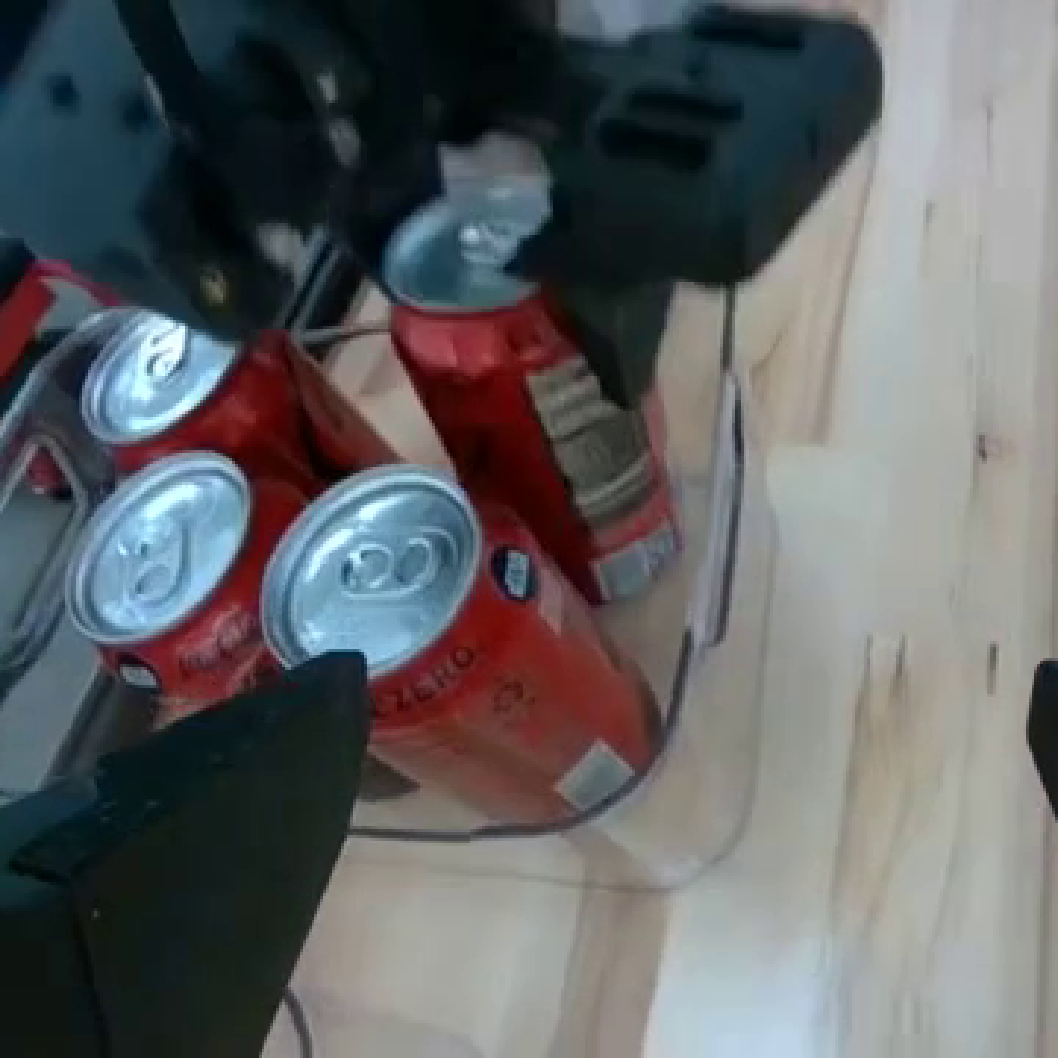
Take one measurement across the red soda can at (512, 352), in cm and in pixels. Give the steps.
Physical span ≈ 13.4 cm
Edges: (431, 203), (643, 590)
Span in the image = √((643 - 431)² + (590 - 203)²) = 441 px
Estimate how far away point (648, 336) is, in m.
0.23
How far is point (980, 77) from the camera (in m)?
0.41
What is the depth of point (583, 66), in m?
0.17
